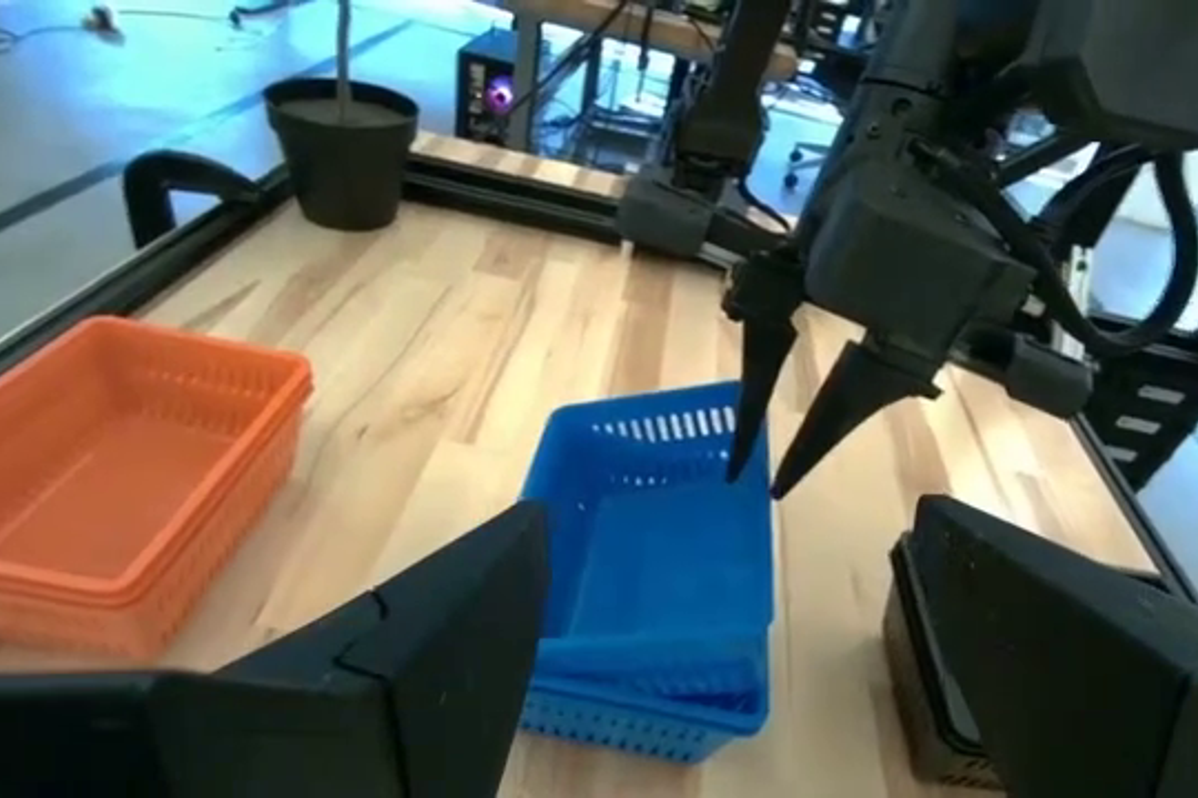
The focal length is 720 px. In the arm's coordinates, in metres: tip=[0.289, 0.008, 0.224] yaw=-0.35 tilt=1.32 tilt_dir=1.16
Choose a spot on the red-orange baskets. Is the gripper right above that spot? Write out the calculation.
Red-orange baskets: pixel (103, 471)
Where the gripper would land: below the image
Offset right in the image ≈ -0.256 m
Offset up in the image ≈ 0.198 m
Image right, in the arm's axes = (cos(yaw), sin(yaw)) = (cos(-0.35), sin(-0.35)) = (0.939, -0.343)
Image up, in the arm's axes = (-sin(yaw), cos(yaw)) = (0.343, 0.939)
Move = offset right · image right + offset up · image up = -0.256 · (0.939, -0.343) + 0.198 · (0.343, 0.939) = (-0.172, 0.274) m
New position = tip + move = (0.289, 0.008) + (-0.172, 0.274) = (0.117, 0.282) m
Length of the move = √((-0.172)² + 0.274²) = 0.324 m
Lined up (within 0.02 m)? 0.324 ≥ 0.02, so no
